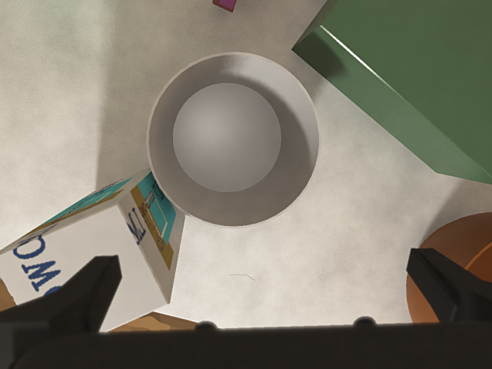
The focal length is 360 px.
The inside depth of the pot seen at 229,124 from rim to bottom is 7.6 cm.
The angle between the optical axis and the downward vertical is 12 deg.
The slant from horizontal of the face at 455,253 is 88 deg.
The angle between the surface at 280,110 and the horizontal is 77 deg.
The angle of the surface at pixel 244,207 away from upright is 7 deg.
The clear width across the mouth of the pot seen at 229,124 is 11.1 cm.
